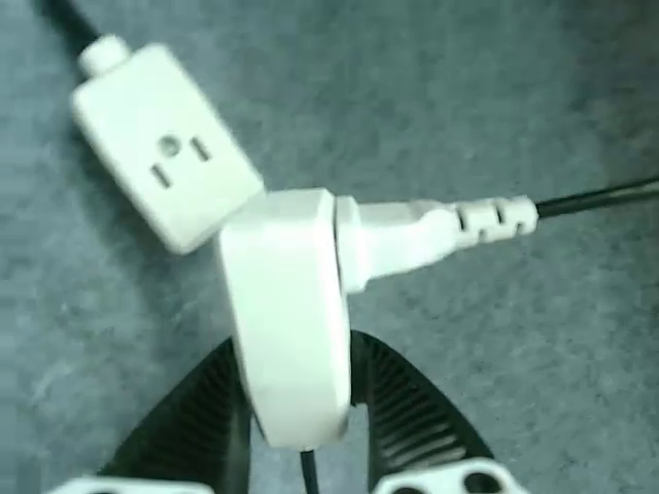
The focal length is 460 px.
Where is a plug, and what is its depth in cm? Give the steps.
Pixel: (175, 159)
Endpoints: (109, 171), (206, 100)
Apparent span = √((206 - 109)² + (171 - 100)²) = 120 px
True span ≈ 3.2 cm
Depth = focal length · true span / apparent span = 460 · 3.2 / 120 = 12.3 cm
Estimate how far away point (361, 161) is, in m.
0.164
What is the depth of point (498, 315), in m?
0.197
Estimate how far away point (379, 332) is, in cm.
18.0
